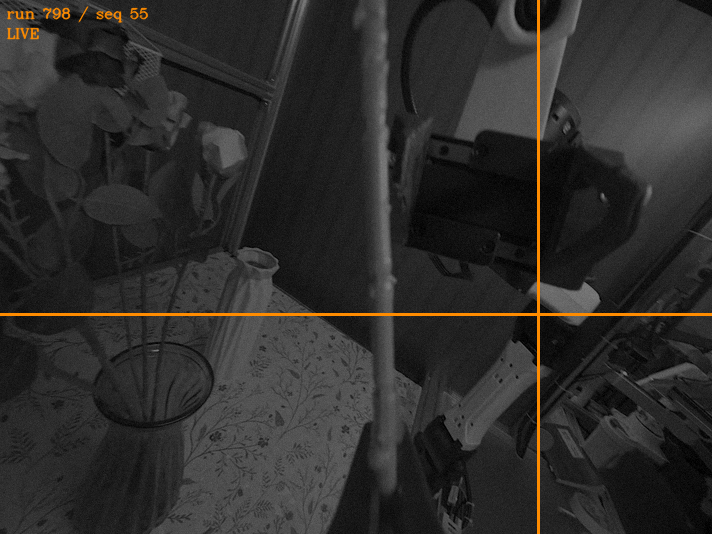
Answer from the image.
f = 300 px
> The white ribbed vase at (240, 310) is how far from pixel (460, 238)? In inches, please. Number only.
17.9
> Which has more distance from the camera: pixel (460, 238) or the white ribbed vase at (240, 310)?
white ribbed vase at (240, 310)
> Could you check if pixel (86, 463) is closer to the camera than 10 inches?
No
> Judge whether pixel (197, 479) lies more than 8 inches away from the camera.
Yes
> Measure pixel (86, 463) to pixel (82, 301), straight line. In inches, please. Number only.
13.7
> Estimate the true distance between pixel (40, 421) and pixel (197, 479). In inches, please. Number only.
8.5
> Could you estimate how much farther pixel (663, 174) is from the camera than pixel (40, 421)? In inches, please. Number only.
4.4
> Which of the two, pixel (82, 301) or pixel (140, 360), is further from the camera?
pixel (140, 360)
